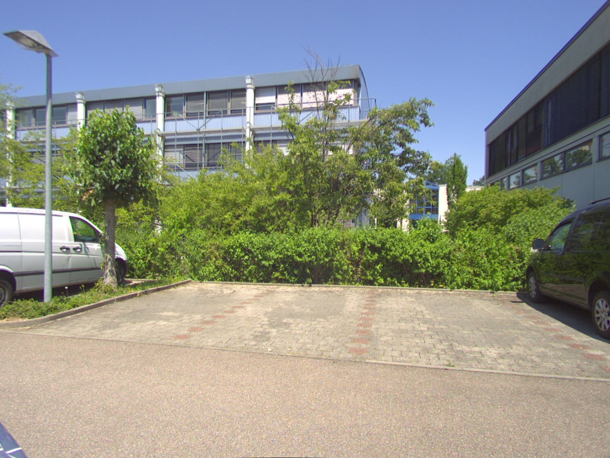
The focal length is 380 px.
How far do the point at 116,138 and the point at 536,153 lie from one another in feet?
69.0

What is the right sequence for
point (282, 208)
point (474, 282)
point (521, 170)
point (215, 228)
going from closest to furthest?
point (474, 282), point (282, 208), point (215, 228), point (521, 170)

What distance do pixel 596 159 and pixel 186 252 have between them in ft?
50.6

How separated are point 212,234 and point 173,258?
1.37 meters

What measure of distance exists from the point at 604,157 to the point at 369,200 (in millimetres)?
9761

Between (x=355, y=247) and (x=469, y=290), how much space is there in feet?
8.87

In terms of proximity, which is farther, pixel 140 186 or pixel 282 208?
pixel 282 208

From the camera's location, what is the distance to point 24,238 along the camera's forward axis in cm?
700

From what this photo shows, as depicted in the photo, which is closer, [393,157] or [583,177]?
[393,157]

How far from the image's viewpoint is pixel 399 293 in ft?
28.2

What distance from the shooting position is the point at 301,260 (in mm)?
9483

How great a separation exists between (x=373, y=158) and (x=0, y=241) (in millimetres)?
10087

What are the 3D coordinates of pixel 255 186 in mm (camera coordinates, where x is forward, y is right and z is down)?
(10590, -1402, -1170)

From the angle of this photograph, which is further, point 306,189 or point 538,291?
point 306,189

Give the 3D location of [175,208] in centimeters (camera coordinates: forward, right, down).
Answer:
(1251, -433, -68)

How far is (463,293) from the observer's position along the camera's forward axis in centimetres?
861

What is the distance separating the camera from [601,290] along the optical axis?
5.41 meters

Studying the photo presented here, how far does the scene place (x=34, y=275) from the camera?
7131 millimetres

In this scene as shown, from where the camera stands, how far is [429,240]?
9.45 m

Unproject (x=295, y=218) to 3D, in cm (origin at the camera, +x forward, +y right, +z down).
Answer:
(1126, -30, -30)

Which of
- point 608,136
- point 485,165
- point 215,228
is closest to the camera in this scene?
point 215,228

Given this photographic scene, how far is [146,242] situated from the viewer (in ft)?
35.1

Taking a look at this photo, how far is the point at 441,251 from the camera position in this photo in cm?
898
